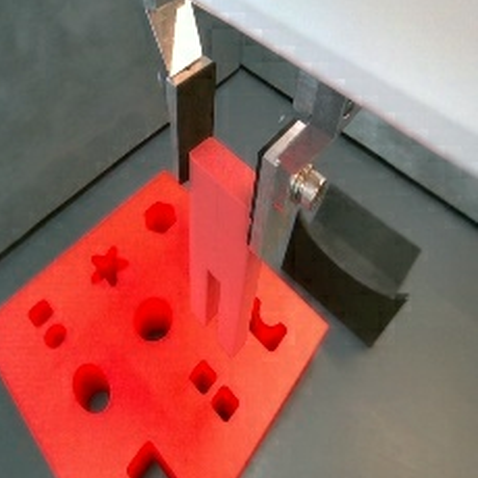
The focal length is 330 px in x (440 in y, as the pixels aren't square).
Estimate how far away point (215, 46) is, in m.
0.554
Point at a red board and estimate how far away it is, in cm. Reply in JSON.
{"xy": [113, 319], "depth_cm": 29.9}
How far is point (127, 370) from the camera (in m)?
0.277
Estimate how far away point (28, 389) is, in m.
0.266
